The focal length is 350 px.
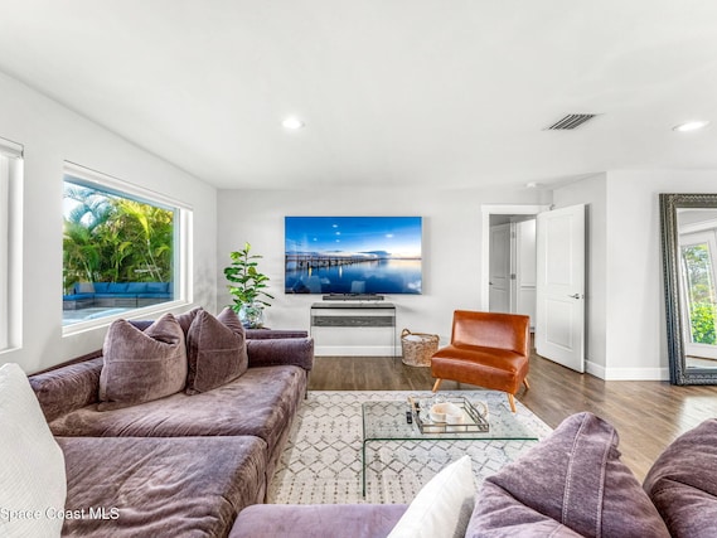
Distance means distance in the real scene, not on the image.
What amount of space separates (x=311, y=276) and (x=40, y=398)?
3.18 m

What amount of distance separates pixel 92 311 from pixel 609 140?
14.0 ft

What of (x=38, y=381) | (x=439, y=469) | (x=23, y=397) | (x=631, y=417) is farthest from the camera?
(x=631, y=417)

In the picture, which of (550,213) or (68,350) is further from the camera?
(550,213)

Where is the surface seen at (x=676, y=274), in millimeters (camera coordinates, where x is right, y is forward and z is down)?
(3335, 3802, 53)

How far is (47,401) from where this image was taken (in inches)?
67.1

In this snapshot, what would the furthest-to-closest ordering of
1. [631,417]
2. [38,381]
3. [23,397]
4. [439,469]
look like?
[631,417]
[439,469]
[38,381]
[23,397]

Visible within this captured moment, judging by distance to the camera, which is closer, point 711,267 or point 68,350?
point 68,350

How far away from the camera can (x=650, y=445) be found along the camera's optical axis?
2.47 meters

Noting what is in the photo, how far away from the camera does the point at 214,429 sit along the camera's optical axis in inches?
68.3

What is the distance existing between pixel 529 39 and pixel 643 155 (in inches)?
99.8

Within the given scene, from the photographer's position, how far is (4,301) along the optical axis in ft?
6.29

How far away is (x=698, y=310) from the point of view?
3783 millimetres

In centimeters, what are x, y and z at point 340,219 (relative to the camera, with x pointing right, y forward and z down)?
(-24, 466, -65)

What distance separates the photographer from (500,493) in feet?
2.38

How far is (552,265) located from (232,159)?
389 centimetres

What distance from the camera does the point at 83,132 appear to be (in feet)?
7.80

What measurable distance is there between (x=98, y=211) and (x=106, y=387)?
4.99 ft

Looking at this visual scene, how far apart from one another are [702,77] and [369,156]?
2199mm

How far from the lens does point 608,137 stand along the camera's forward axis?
9.28 ft

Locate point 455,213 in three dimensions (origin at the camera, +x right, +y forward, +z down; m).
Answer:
(1.28, 4.73, -0.74)

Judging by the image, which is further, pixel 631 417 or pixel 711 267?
pixel 711 267

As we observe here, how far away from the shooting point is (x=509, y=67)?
1.80m
